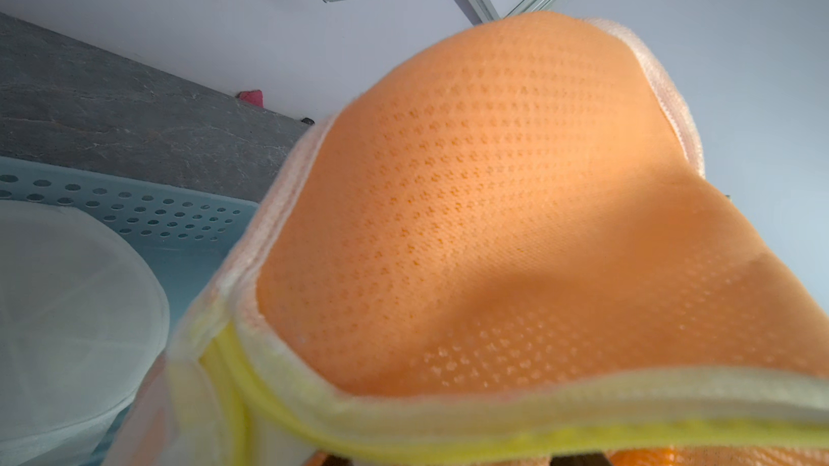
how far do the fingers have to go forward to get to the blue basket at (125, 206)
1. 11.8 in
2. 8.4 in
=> 2
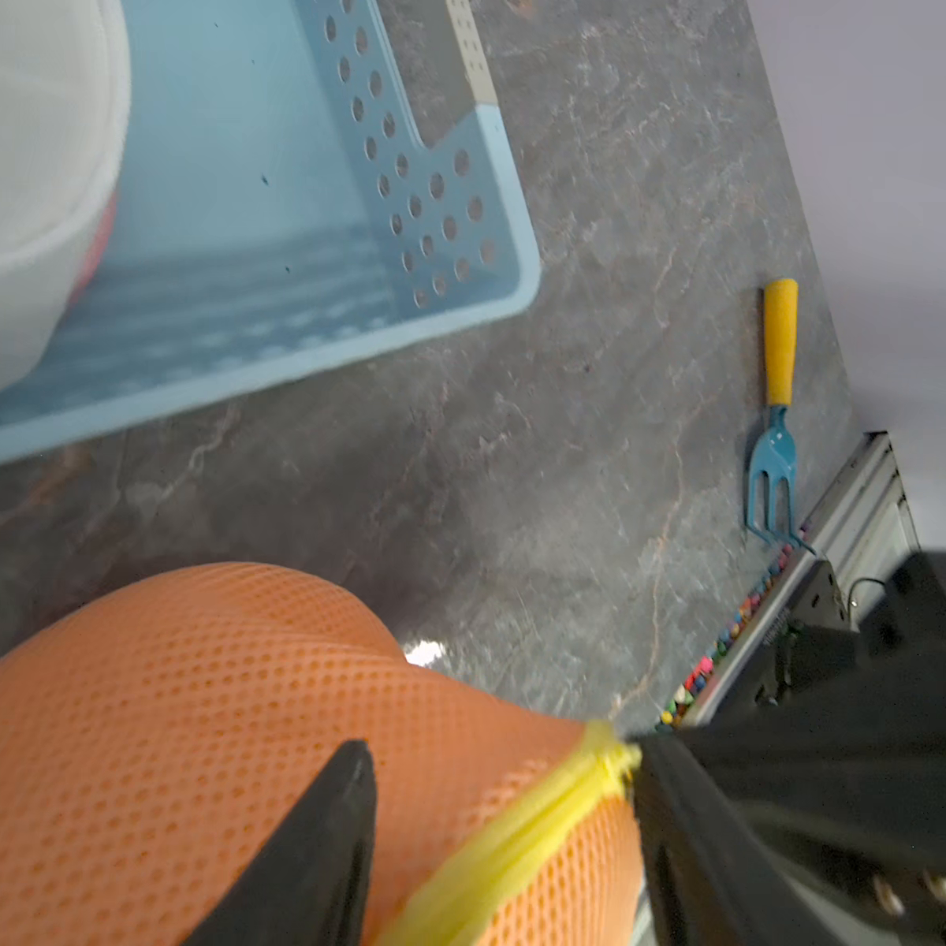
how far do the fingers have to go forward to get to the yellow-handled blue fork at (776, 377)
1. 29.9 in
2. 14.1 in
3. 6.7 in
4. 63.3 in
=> 2
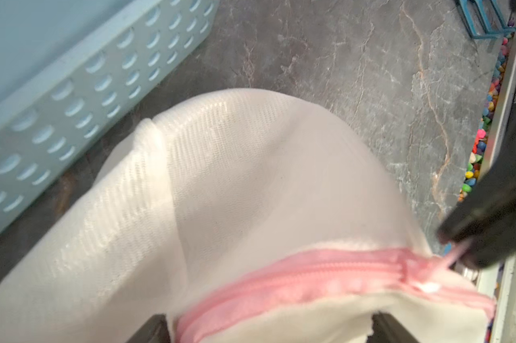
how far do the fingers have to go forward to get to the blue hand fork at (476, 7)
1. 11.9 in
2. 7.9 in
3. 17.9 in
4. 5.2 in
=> 1
